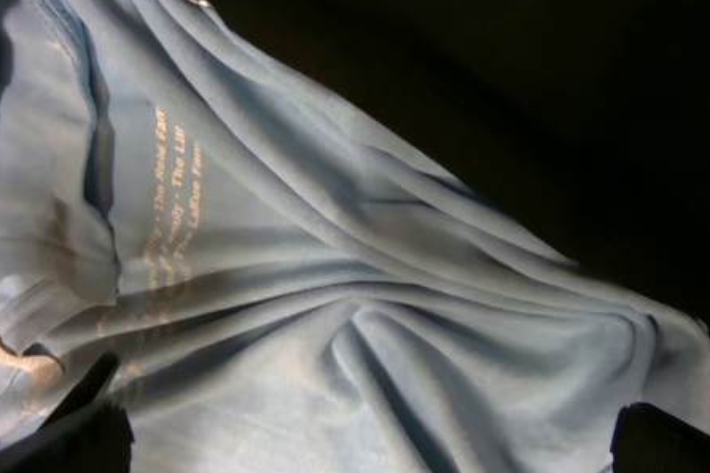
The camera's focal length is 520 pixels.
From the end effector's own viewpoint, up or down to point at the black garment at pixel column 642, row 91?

Up.

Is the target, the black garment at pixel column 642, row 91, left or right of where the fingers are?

right

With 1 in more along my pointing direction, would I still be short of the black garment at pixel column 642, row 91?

Yep.

